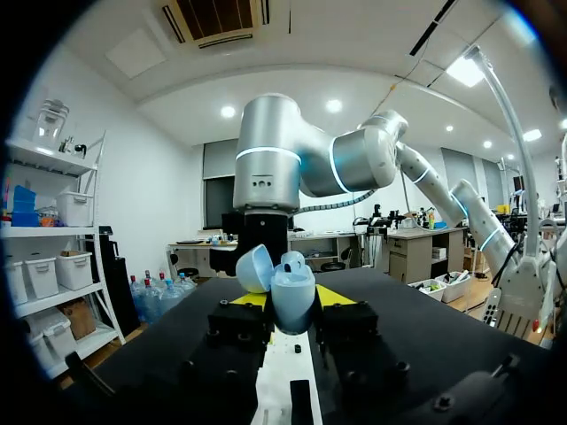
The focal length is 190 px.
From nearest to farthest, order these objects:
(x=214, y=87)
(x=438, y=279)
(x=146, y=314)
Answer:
(x=146, y=314) → (x=438, y=279) → (x=214, y=87)

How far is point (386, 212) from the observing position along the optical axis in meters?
2.905

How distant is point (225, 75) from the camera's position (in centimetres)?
142.2

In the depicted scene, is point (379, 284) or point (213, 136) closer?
point (379, 284)

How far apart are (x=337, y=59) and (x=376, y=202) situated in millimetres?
2288

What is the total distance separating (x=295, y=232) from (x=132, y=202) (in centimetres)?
217.4

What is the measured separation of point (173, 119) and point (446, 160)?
5105 millimetres

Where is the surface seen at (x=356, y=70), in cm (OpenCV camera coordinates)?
(68.8, -156.1, 145.3)

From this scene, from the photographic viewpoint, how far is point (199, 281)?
2.605 meters

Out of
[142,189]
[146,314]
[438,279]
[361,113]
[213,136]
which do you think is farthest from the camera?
[213,136]

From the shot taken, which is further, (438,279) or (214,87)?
(214,87)

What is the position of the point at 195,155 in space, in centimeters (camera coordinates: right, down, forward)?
(-179.8, -113.1, 300.3)

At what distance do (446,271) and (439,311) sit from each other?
2027 millimetres

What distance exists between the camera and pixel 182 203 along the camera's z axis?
274.7 centimetres

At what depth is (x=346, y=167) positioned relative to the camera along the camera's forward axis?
0.258m

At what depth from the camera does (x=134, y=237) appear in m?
1.570

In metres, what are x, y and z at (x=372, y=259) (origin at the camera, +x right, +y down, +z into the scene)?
(1.118, 0.608, 2.381)

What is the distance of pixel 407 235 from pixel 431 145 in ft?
9.560

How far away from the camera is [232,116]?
2267mm

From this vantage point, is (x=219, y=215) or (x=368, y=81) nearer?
(x=368, y=81)

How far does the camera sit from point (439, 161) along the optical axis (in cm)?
295.7

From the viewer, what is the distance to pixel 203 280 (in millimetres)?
2651

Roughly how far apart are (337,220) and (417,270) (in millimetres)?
1618
